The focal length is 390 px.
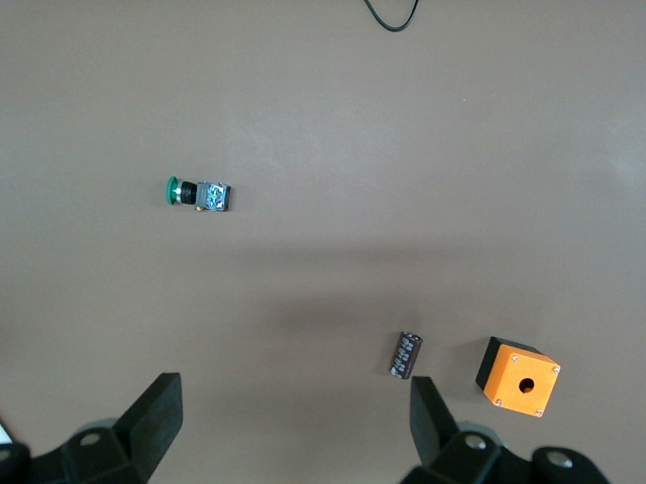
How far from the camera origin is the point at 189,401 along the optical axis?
1.912 feet

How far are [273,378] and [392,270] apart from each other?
0.238 metres

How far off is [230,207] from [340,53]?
0.833ft

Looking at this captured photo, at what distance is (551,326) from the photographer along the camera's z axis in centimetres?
57.1

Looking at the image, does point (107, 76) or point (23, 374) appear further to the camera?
point (23, 374)

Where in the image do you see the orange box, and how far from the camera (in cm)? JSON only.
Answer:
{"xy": [517, 376], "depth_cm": 51.5}

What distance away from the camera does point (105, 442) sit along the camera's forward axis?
10.6 centimetres

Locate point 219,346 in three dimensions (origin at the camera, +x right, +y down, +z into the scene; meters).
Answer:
(-0.155, 0.151, 0.571)

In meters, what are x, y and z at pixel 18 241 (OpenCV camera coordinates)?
(-0.434, -0.003, 0.547)

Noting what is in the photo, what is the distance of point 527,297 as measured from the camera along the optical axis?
56.5 centimetres

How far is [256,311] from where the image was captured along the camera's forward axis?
1.851 ft

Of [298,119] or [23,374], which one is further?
[23,374]

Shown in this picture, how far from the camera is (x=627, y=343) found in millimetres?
576

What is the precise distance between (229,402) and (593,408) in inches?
21.75

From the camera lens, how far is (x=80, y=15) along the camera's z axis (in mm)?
507

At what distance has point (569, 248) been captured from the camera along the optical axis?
556 mm

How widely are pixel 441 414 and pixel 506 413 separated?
1.864ft
